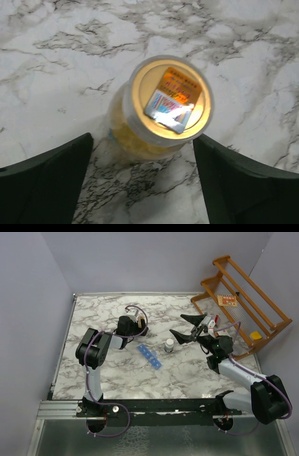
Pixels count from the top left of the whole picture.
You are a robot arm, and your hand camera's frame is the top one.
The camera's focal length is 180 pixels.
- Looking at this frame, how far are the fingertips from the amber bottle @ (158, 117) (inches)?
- 3 in
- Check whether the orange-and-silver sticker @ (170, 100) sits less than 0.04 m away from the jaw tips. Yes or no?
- No
